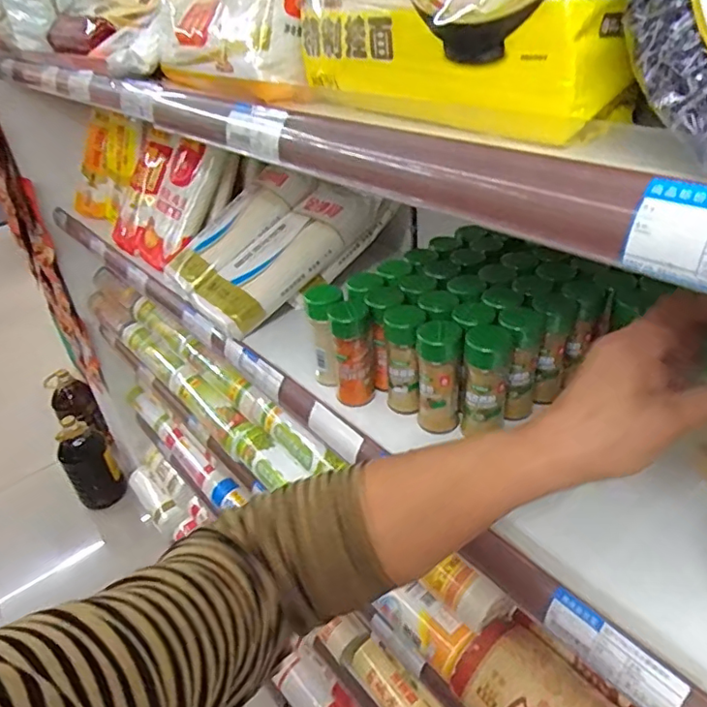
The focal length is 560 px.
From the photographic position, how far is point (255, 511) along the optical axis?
371mm

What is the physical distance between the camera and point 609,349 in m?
0.323

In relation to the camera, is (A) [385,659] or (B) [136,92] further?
(A) [385,659]

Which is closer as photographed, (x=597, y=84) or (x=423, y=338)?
(x=597, y=84)

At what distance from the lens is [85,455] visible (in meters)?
1.757

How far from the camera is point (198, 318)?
2.560 feet

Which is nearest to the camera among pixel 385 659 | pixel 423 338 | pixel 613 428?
pixel 613 428

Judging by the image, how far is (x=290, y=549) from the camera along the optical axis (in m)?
0.354

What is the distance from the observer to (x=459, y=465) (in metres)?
0.338

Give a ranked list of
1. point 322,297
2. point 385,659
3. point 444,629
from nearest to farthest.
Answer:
point 322,297
point 444,629
point 385,659

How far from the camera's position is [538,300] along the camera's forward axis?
0.546m

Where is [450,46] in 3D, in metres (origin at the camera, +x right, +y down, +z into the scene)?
(0.054, -0.169, 0.310)

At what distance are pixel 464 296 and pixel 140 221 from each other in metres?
0.642

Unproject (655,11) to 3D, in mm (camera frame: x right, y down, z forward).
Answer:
(129, -146, 240)

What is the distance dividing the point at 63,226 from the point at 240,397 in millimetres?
589

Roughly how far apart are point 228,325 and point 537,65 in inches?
19.51

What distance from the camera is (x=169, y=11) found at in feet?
1.853

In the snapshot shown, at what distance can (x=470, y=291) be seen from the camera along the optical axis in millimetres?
562

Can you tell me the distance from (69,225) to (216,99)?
0.834m

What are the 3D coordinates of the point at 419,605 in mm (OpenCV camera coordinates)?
(78, 295, 658)

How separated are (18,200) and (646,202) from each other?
4.442 feet

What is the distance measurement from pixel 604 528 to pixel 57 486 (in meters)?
2.017
